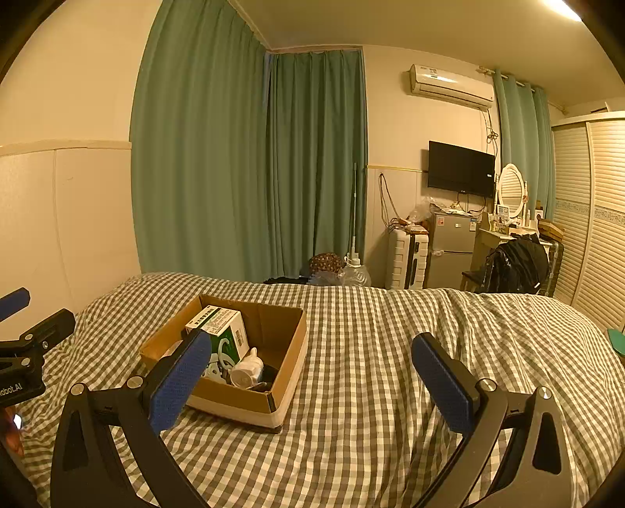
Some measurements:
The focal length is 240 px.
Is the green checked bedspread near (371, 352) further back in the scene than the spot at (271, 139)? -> no
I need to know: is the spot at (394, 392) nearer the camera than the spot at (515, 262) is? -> yes
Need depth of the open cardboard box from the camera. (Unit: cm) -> 24.8 cm
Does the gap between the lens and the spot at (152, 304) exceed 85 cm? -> no
